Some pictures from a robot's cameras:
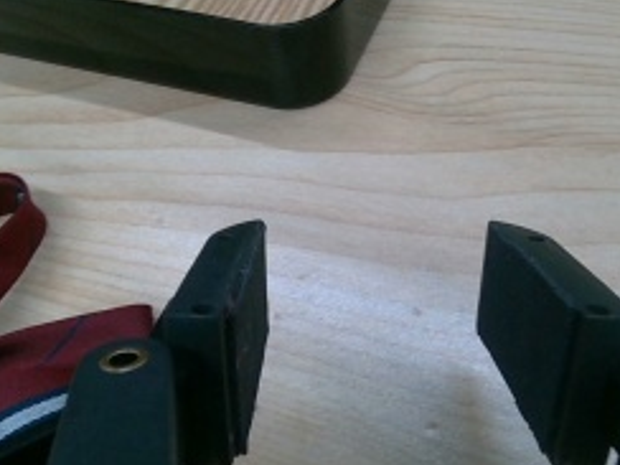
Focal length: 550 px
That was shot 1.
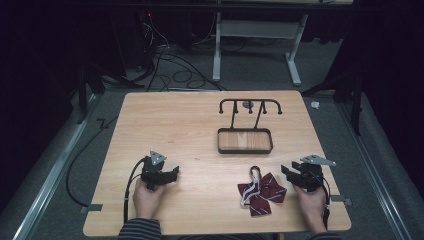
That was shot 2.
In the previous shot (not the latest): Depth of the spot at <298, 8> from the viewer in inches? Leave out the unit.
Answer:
7.3
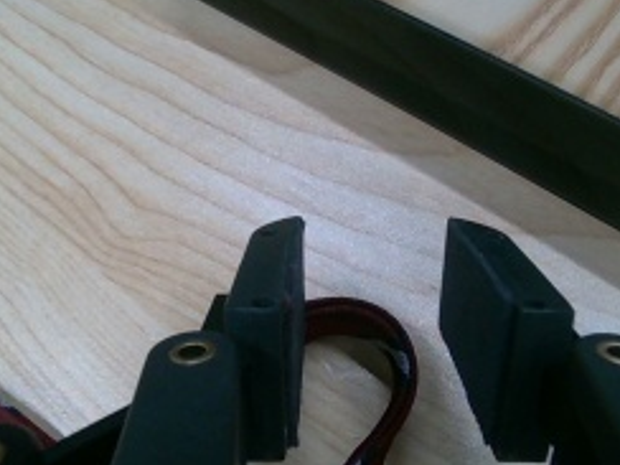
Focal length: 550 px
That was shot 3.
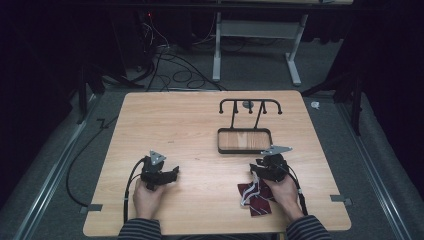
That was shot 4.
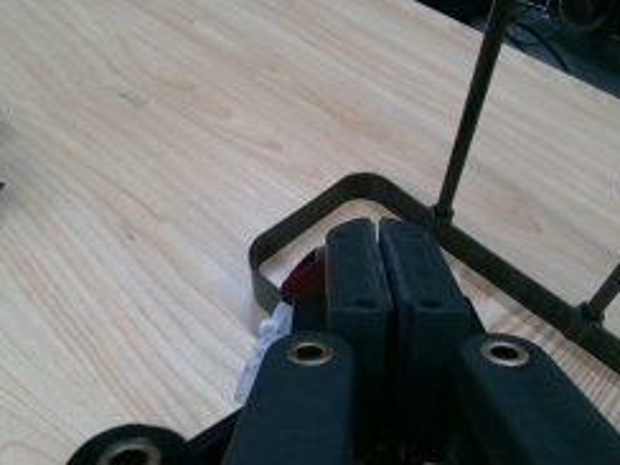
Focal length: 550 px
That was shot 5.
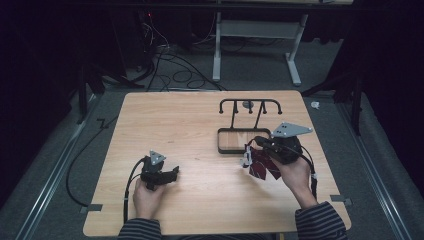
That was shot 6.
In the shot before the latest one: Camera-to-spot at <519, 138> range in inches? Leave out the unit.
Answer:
15.3
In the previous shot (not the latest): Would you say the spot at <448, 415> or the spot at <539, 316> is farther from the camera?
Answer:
spot at <539, 316>
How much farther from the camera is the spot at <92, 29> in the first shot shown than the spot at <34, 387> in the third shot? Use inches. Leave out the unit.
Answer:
2.0
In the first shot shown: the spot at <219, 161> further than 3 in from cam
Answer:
Yes.
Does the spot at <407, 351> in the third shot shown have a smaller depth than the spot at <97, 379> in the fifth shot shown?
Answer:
Yes.
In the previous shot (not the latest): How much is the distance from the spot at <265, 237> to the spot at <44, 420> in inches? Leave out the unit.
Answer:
5.2
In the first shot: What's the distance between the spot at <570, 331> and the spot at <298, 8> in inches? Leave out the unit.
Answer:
5.8
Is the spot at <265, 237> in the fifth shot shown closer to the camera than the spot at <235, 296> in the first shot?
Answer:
No.
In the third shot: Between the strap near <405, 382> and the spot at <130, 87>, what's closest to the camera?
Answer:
strap near <405, 382>
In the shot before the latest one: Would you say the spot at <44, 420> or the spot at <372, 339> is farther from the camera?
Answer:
spot at <44, 420>
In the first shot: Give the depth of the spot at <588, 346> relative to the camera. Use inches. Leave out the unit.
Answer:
2.7
